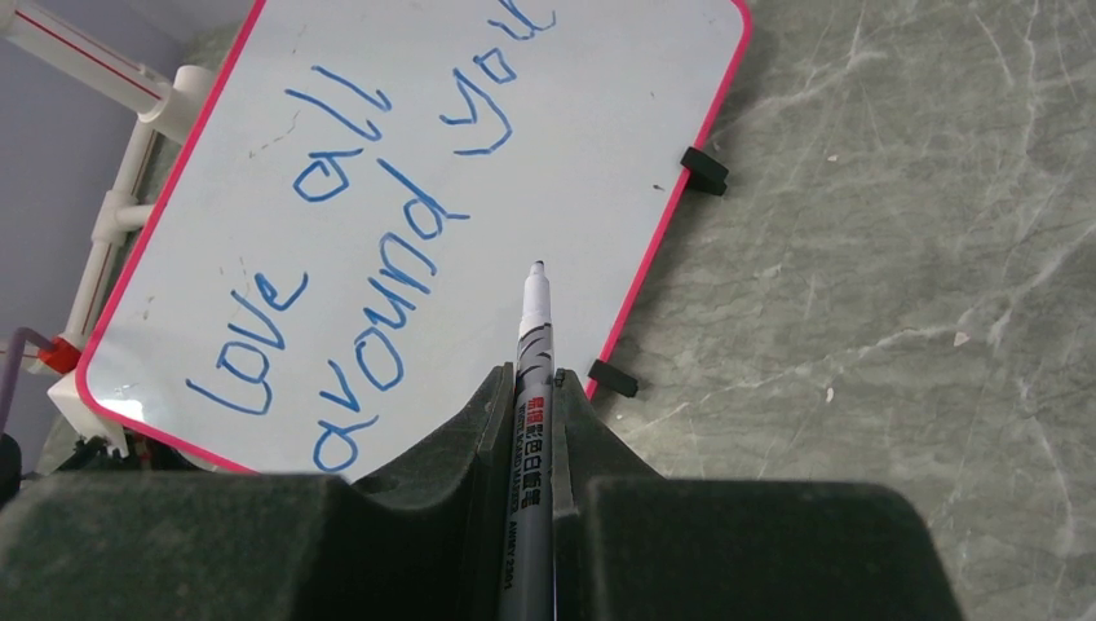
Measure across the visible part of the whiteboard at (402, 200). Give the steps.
Real size ≈ 29.7 cm
Opposite edges: (203, 112), (630, 302)
Size in pixels = sqrt((630 - 203)^2 + (302 - 112)^2) = 467 px
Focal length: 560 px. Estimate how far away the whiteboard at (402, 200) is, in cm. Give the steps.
Distance from the camera = focal length * real size / size in pixels = 560 * 29.7 / 467 = 35.6 cm
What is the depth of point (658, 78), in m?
0.37
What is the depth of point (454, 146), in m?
0.36
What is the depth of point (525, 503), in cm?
10.1
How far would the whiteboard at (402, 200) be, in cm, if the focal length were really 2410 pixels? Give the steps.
Distance from the camera = focal length * real size / size in pixels = 2410 * 29.7 / 467 = 153.3 cm
